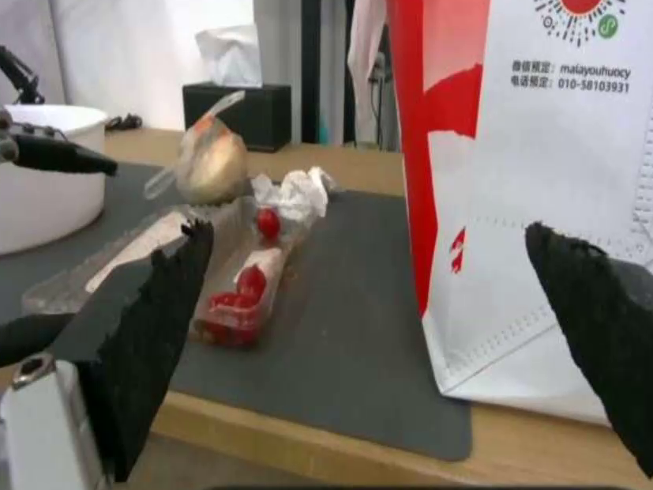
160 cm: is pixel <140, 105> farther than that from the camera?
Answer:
No
